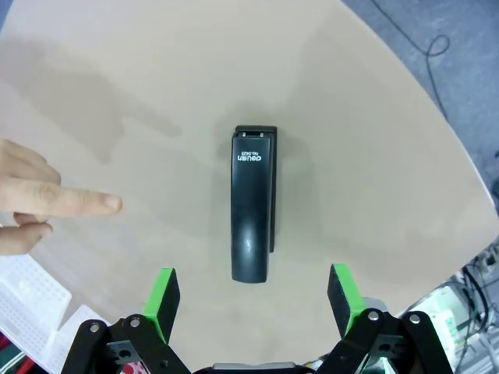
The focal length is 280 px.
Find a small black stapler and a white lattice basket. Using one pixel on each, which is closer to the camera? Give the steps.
Small black stapler: pixel (253, 206), depth ≈ 20.2 cm
White lattice basket: pixel (27, 312), depth ≈ 45.8 cm
Comparison: 20.2 < 45.8
Closer to the camera: small black stapler
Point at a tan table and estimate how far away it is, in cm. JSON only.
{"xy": [375, 117], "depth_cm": 20.3}
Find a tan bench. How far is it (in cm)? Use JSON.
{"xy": [157, 79], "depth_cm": 21.2}
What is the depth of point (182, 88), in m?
0.214
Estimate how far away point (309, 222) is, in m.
0.252
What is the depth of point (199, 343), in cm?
36.4
